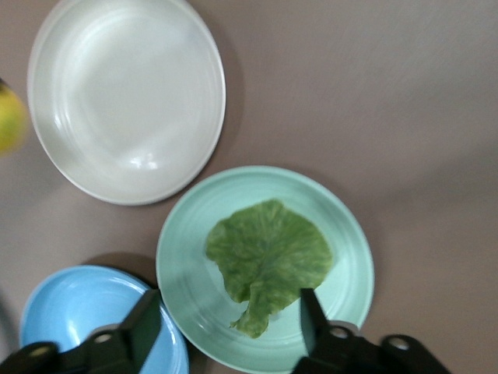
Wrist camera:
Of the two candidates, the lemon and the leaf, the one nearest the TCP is the leaf.
